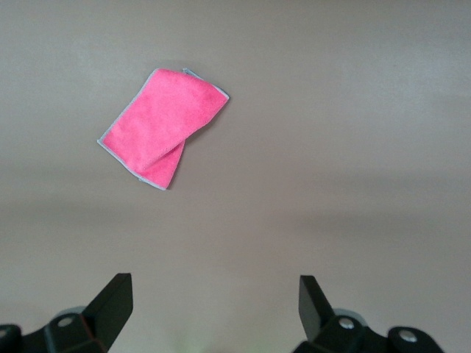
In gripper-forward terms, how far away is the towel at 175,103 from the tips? 15.3 inches from the fingertips.
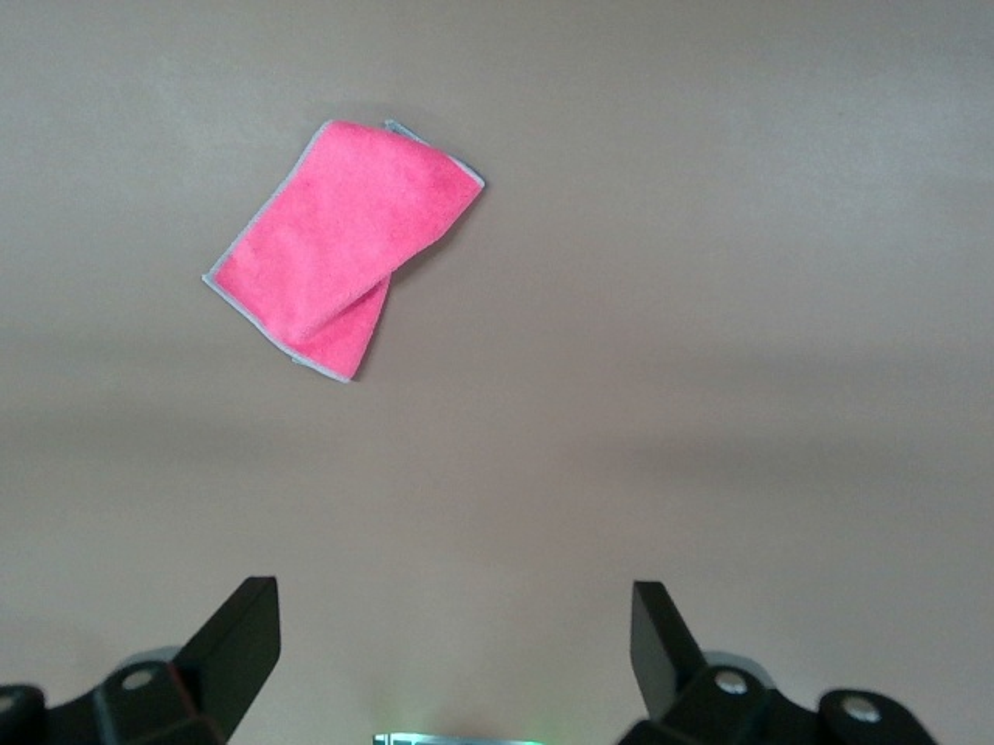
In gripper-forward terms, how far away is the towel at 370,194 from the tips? 15.1 inches from the fingertips.
